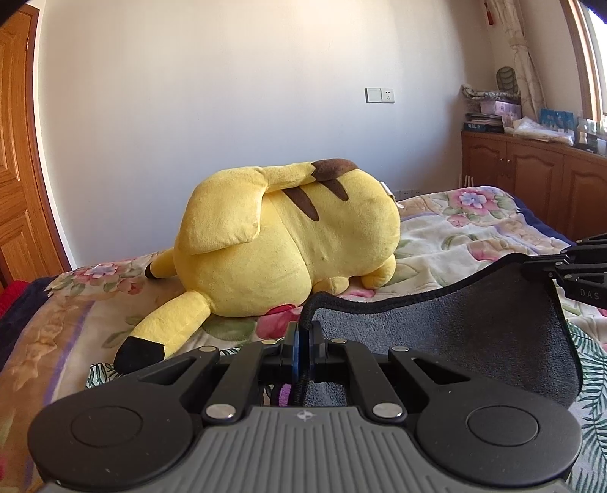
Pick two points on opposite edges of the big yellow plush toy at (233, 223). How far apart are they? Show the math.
True size ≈ 21.9 cm
Opposite edges: (217, 173), (264, 313)
Size in pixels = √((264 − 217)² + (313 − 173)²) = 148 px
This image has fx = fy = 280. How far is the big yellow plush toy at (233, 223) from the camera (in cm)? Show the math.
Distance from the camera = focal length × true size / size in pixels = 280 × 21.9 / 148 = 41.4 cm
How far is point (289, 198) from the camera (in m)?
0.43
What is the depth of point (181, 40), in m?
0.94
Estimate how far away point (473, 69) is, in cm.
125.2
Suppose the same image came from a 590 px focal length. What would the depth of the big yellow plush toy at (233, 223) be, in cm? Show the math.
Distance from the camera = focal length × true size / size in pixels = 590 × 21.9 / 148 = 87.3 cm
